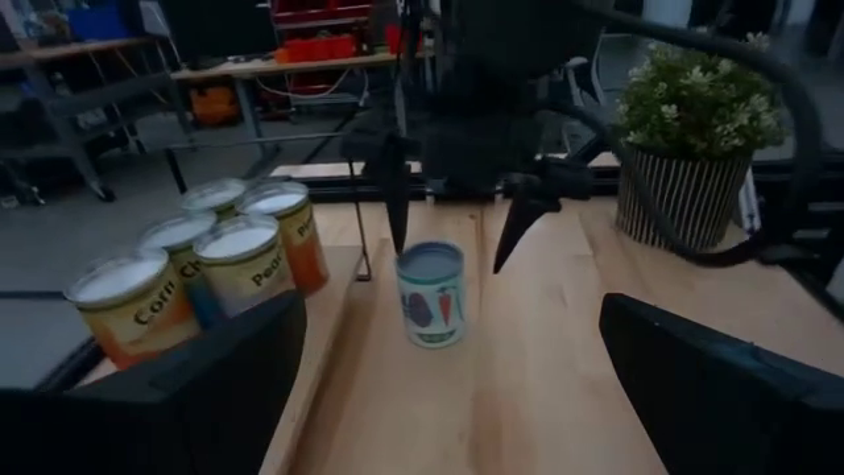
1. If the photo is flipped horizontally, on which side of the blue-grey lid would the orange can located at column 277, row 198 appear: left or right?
right
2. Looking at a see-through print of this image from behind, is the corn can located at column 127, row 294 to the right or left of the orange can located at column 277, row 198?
right
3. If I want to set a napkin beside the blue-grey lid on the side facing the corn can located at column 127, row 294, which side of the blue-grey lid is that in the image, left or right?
left
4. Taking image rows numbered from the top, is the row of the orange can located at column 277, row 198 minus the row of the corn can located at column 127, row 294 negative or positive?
negative
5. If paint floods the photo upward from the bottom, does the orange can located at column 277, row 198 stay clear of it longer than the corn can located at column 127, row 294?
yes
